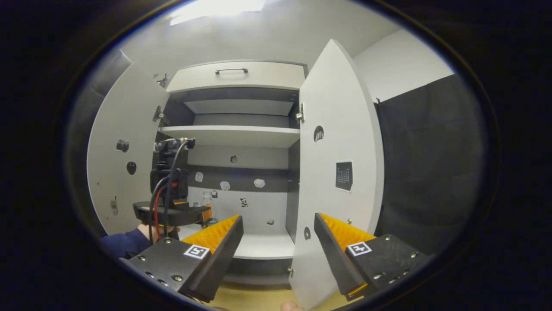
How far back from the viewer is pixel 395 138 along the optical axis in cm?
69.7

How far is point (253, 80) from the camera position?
0.175m

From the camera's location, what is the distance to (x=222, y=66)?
0.177 m

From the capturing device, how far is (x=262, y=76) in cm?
17.7

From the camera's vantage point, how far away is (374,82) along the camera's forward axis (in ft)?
2.979

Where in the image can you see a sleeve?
(123, 244)

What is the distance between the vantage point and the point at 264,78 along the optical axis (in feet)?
0.580
